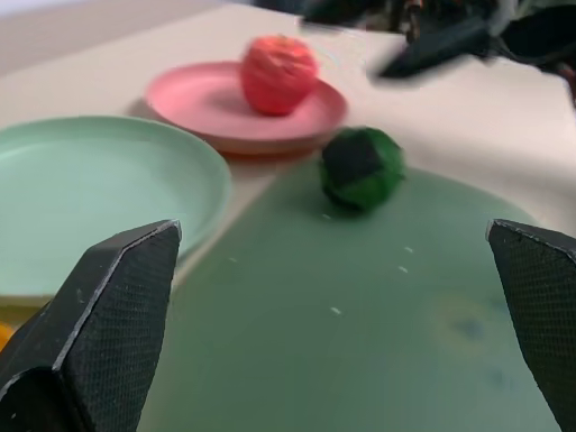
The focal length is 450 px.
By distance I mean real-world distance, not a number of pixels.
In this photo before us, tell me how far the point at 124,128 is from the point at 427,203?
0.26m

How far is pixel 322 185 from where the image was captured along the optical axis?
34.1 centimetres

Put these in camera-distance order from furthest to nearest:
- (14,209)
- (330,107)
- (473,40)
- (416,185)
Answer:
(330,107) > (416,185) > (14,209) > (473,40)

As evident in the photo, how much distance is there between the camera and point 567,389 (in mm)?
74

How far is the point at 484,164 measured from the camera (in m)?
0.41

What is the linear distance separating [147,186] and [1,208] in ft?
0.31

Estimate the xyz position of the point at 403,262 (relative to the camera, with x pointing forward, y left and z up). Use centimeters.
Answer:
(28.4, -7.4, -2.9)

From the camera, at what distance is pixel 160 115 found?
15.57 inches

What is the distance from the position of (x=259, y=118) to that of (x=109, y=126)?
139mm

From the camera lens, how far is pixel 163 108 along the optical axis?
0.42m

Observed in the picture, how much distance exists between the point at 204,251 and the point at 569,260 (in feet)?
0.75

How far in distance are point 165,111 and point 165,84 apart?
0.05 m

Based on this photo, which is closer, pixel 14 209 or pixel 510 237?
pixel 510 237

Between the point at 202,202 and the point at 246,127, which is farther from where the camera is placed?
the point at 246,127

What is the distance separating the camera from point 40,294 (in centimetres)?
22.9

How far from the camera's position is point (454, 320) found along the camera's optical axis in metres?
0.25

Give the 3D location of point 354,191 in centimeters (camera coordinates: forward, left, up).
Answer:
(30.5, -4.6, 1.7)

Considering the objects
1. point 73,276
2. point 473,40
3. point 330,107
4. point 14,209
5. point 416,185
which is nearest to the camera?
point 73,276

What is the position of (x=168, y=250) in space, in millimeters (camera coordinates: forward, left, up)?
(94, 25, -7)

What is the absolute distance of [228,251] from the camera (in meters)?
0.28

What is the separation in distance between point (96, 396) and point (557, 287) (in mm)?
75

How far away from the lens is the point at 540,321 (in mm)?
81

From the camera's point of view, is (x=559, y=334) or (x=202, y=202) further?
(x=202, y=202)
